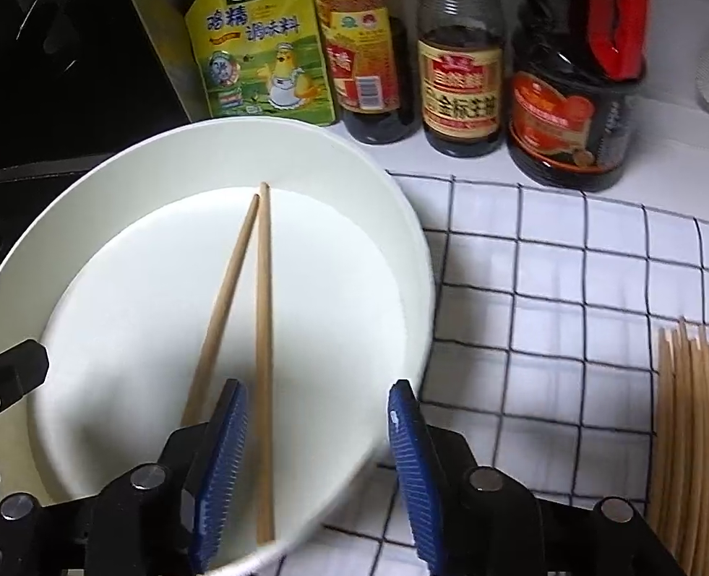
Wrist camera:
Given the white checked cloth seen at 566,306 and the yellow seasoning pouch seen at 260,39, the farther one from the lens is the yellow seasoning pouch.
For the surface at 395,500 versus the surface at 545,256, the deeper object is the surface at 545,256.
From the lens, the surface at 652,257 is about 10 inches away.
The surface at 438,23 appears at a camera distance of 10 inches.
The depth of the surface at 471,251 is 11 inches.
